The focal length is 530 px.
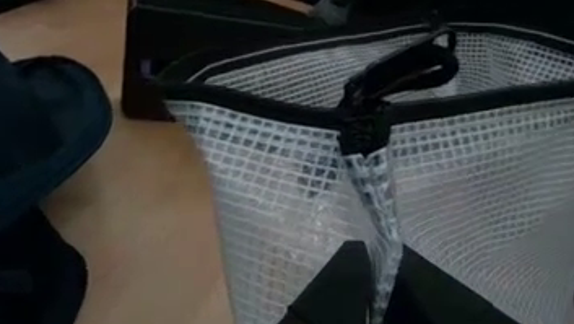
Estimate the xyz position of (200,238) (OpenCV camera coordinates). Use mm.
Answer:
(-60, 54, 372)

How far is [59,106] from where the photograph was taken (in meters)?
0.409

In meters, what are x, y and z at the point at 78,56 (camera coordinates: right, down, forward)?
(-0.212, -0.108, 0.549)

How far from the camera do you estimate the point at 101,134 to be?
33.6cm

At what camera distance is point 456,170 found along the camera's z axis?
119 millimetres

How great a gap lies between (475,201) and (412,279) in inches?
1.94

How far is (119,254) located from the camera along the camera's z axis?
0.341 meters

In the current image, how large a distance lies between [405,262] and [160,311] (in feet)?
0.829

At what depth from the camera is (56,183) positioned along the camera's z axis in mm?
272

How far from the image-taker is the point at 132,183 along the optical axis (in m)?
0.403

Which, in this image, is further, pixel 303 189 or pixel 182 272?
pixel 182 272

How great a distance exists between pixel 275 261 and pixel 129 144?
35.1cm

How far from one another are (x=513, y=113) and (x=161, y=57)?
1.210ft

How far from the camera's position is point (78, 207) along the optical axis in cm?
36.9

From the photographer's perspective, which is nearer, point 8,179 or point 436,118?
point 436,118

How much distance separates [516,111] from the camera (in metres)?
0.121

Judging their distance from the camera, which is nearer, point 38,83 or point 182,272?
point 182,272
